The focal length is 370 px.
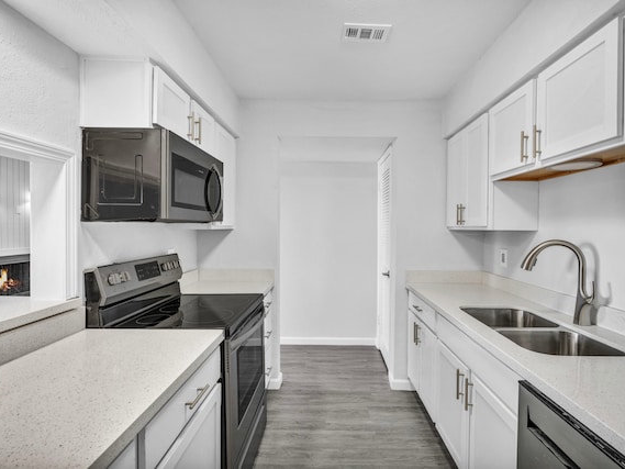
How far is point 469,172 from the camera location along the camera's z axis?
2493 mm

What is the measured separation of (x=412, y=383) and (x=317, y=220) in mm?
2010

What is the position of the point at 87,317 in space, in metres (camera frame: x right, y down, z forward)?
(-0.97, 0.36, 1.64)

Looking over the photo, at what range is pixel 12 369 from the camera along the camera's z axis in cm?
115

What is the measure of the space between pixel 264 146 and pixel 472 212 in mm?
1697

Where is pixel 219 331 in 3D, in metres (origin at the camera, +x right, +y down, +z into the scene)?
(-0.39, 0.41, 1.57)

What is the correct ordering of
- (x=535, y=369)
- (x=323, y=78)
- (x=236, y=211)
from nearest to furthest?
(x=535, y=369)
(x=323, y=78)
(x=236, y=211)

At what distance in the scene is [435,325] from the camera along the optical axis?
2.25 m

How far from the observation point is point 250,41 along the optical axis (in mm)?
2118

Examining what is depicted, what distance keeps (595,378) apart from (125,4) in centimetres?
195

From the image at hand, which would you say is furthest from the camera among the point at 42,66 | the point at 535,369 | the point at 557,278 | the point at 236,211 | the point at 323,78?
the point at 236,211

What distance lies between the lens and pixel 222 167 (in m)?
2.45

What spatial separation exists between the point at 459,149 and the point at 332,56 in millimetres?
1148

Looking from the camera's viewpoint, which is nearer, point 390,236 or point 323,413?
point 323,413

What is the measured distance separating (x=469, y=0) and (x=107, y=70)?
1.65 meters

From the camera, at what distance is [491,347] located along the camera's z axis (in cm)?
139

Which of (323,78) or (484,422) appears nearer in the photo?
(484,422)

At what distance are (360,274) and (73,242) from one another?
307cm

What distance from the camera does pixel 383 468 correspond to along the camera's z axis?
2.00 meters

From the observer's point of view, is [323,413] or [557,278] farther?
[323,413]

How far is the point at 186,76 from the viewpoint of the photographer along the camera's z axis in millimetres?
1890

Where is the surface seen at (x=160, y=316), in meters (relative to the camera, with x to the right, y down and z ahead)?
(-0.74, 0.40, 1.84)

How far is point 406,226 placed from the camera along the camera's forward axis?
3.01 meters
